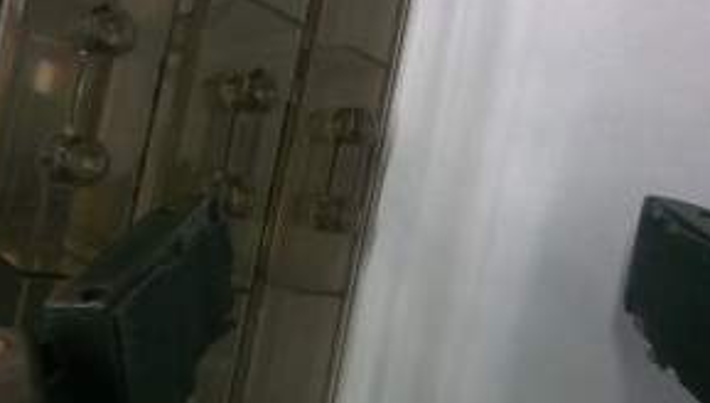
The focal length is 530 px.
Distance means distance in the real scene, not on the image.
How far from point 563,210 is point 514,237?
1.4 centimetres

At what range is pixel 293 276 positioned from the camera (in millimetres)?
147

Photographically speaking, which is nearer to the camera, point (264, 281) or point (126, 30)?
point (126, 30)

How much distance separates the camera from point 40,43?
0.102 m

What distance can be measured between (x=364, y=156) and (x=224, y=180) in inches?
1.85

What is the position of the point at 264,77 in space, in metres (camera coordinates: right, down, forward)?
(-0.022, -0.030, 0.130)

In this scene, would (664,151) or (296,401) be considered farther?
(296,401)

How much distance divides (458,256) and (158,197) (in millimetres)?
74

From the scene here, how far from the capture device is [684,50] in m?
0.107

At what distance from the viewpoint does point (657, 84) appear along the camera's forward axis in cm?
11.0

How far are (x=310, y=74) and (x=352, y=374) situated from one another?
87mm

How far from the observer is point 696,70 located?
4.14 inches

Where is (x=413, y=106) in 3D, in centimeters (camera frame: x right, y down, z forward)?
(1.8, -2.8, 15.7)

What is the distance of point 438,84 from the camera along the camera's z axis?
0.497 ft

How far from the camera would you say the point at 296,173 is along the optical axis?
0.143 meters

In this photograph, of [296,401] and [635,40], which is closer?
[635,40]

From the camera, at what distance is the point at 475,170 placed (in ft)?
0.455

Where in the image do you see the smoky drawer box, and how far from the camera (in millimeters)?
(163, 133), 117 millimeters
